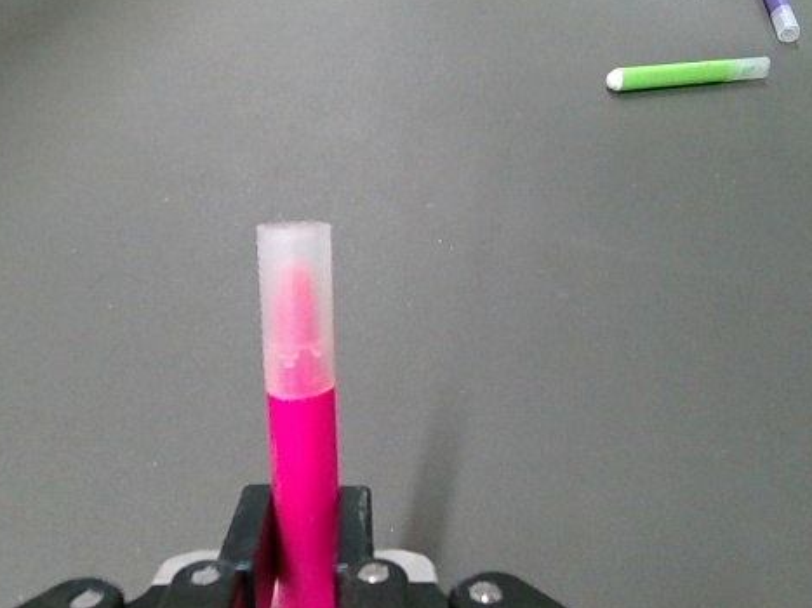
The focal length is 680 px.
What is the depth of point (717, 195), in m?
0.414
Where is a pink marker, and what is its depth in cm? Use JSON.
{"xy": [294, 251], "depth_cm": 12.9}
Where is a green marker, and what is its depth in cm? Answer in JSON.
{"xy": [626, 79], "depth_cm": 47.3}
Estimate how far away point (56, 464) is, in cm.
27.7
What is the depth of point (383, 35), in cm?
50.9
